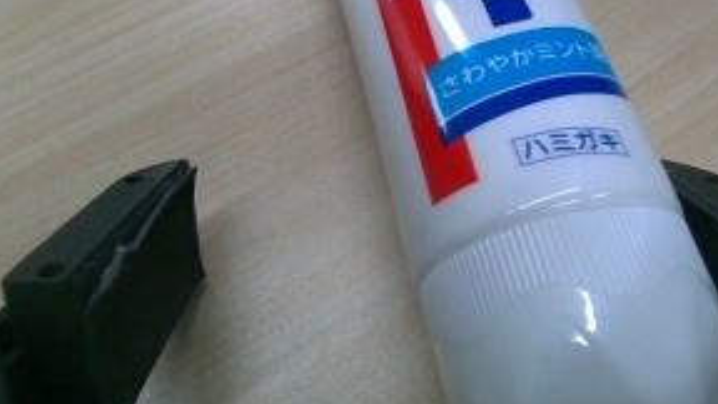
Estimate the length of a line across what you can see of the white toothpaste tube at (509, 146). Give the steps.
True size ≈ 3.7 cm
Endpoints: (392, 180), (632, 112)
Size in pixels = √((632 − 392)² + (180 − 112)²) = 249 px
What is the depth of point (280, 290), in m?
0.10
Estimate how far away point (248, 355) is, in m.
0.10
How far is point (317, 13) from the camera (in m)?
0.14
